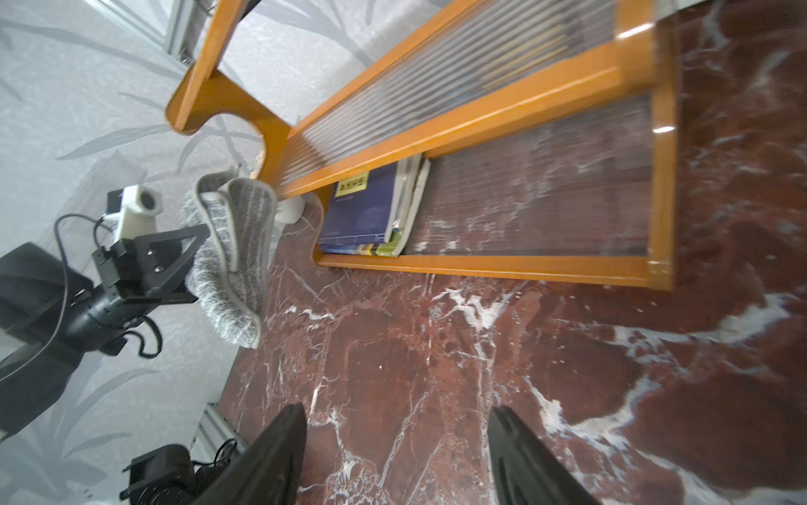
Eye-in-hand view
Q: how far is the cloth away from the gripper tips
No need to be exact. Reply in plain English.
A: Estimated at 12 inches.
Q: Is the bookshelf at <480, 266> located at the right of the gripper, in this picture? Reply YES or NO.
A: YES
